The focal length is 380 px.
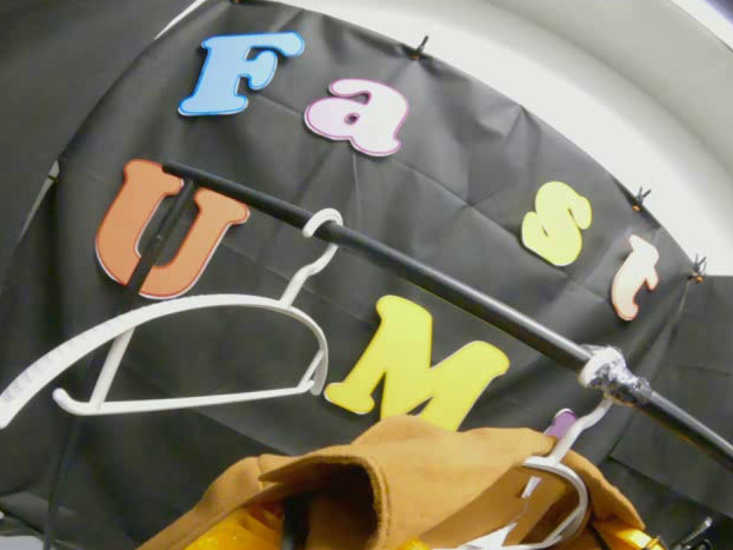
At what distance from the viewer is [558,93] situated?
0.928 metres

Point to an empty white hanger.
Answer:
(171, 360)

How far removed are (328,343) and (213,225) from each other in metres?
0.348

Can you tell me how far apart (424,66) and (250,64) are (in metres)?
0.422

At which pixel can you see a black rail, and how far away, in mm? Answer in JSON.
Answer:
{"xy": [454, 296], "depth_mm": 228}

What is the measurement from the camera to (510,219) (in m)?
0.824

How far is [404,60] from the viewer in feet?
2.683

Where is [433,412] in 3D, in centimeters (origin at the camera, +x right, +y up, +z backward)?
(14.6, -31.5, -72.2)

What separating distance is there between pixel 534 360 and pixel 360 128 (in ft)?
2.290

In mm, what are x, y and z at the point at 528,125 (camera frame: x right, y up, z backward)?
(434, 454, -858)

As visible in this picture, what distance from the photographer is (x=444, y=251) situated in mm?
788

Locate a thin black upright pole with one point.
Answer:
(57, 475)

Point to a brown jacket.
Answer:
(419,474)

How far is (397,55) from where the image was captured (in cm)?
81.6

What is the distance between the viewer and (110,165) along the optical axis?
2.138ft

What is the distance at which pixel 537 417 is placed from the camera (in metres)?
0.772

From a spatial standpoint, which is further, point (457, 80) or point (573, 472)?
point (457, 80)

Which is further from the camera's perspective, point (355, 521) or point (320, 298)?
point (320, 298)

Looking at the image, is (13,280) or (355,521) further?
(13,280)

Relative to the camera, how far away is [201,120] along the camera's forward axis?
0.727m

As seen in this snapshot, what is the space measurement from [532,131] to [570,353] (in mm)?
878
